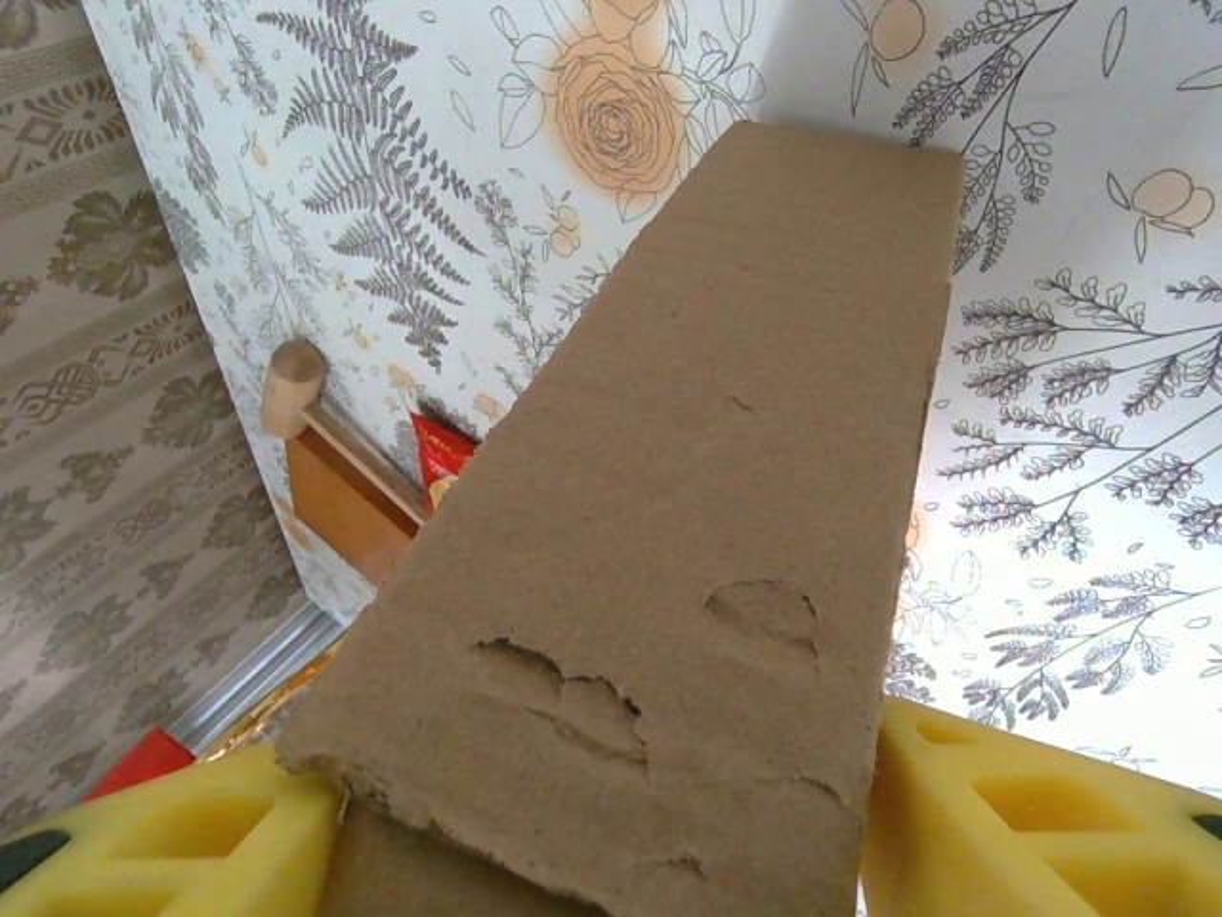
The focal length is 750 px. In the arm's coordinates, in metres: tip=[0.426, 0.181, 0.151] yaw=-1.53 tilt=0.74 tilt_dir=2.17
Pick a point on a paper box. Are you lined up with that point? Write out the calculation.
Paper box: at (608, 682)
Spot straight below the gripper: (981, 265)
Offset right in the picture ≈ 0.001 m
Offset up in the picture ≈ 0.023 m (measured parallel to the ground, though from here the point appears below the landing spot)
Picture right, in the arm's axes = (cos(yaw), sin(yaw)) = (cos(-1.53), sin(-1.53)) = (0.041, -0.999)
Picture up, in the arm's axes = (-sin(yaw), cos(yaw)) = (0.999, 0.041)
Move = offset right × picture right + offset up × picture up = 0.001 × (0.041, -0.999) + 0.023 × (0.999, 0.041) = (0.023, 0.000) m
New position = tip + move = (0.426, 0.181) + (0.023, 0.000) = (0.449, 0.181) m
Distance to move = √(0.023² + 0.000²) = 0.023 m
Lined up (within 0.02 m)? 0.023 ≥ 0.02, so no
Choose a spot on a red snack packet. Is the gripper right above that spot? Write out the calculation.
Red snack packet: at (447, 449)
Spot straight below the gripper: (981, 265)
Offset right in the picture ≈ -0.189 m
Offset up in the picture ≈ -0.155 m
Picture right, in the arm's axes = (cos(yaw), sin(yaw)) = (cos(-1.53), sin(-1.53)) = (0.041, -0.999)
Picture up, in the arm's axes = (-sin(yaw), cos(yaw)) = (0.999, 0.041)
Move = offset right × picture right + offset up × picture up = -0.189 × (0.041, -0.999) + (-0.155) × (0.999, 0.041) = (-0.163, 0.182) m
New position = tip + move = (0.426, 0.181) + (-0.163, 0.182) = (0.263, 0.363) m
Distance to move = √((-0.163)² + 0.182²) = 0.244 m
Lined up (within 0.02 m)? 0.244 ≥ 0.02, so no
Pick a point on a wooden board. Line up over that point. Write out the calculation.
Wooden board: at (350, 514)
Spot straight below the gripper: (981, 265)
Offset right in the picture ≈ -0.292 m
Offset up in the picture ≈ -0.265 m
Picture right, in the arm's axes = (cos(yaw), sin(yaw)) = (cos(-1.53), sin(-1.53)) = (0.041, -0.999)
Picture up, in the arm's axes = (-sin(yaw), cos(yaw)) = (0.999, 0.041)
Move = offset right × picture right + offset up × picture up = -0.292 × (0.041, -0.999) + (-0.265) × (0.999, 0.041) = (-0.277, 0.281) m
New position = tip + move = (0.426, 0.181) + (-0.277, 0.281) = (0.149, 0.462) m
Distance to move = √((-0.277)² + 0.281²) = 0.395 m
Lined up already (within 0.02 m)? 0.395 ≥ 0.02, so no
